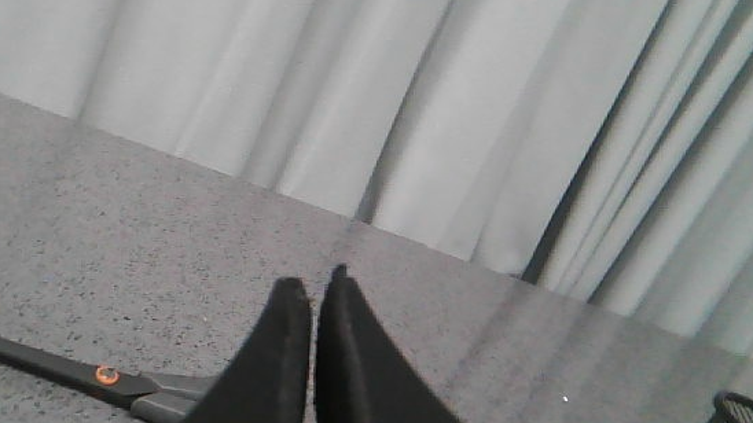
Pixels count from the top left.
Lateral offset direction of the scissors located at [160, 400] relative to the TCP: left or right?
Left.
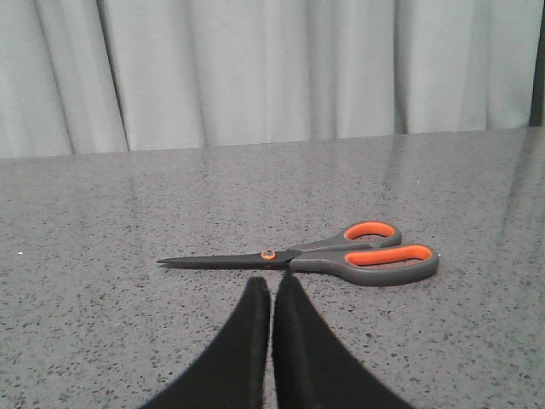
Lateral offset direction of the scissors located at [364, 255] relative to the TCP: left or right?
Right.
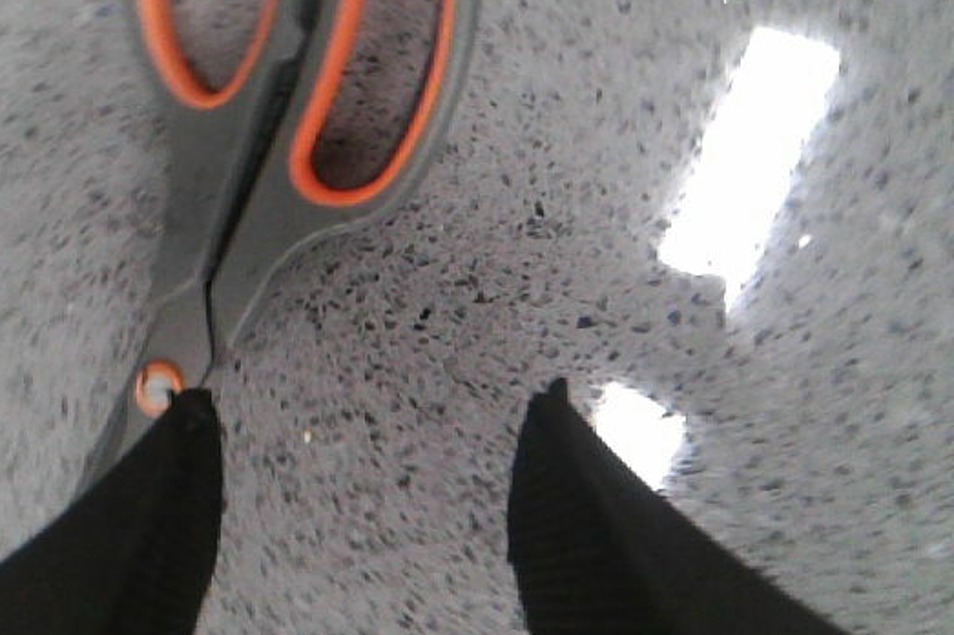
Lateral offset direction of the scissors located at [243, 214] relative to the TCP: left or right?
Left.
